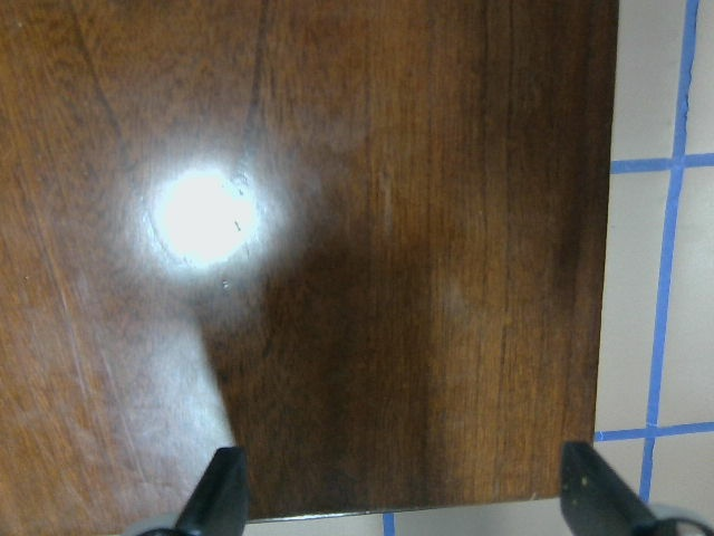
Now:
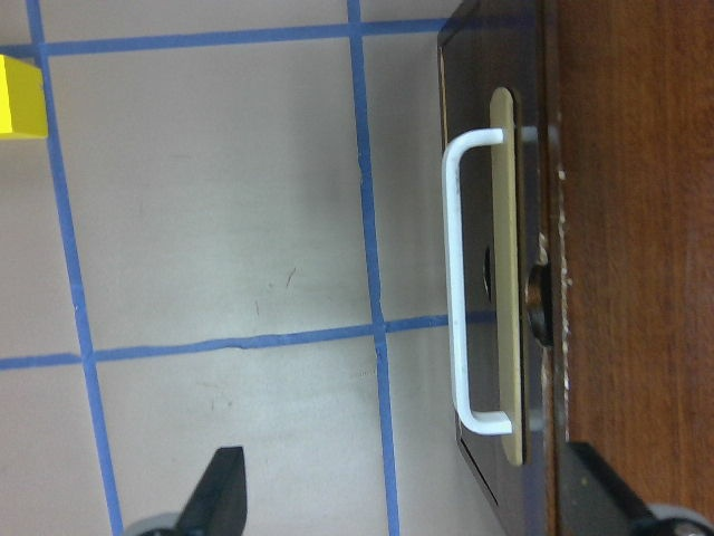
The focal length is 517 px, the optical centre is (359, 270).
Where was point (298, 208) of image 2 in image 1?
out of view
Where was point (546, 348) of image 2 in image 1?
out of view
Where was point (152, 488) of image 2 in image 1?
out of view
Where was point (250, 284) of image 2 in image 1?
out of view
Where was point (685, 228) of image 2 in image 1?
out of view
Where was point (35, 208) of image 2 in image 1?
out of view
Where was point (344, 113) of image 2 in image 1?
out of view
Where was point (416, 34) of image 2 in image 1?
out of view
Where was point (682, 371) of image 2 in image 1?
[43, 212]
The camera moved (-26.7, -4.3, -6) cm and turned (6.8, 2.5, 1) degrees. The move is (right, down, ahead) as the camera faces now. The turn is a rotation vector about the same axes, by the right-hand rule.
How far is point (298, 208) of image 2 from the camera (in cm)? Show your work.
Same point in image 1: out of view, so can't triangulate
Depth by eye ≈ 42.2 cm
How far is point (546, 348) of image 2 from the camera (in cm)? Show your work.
Same point in image 1: out of view, so can't triangulate
Depth by eye ≈ 24.2 cm
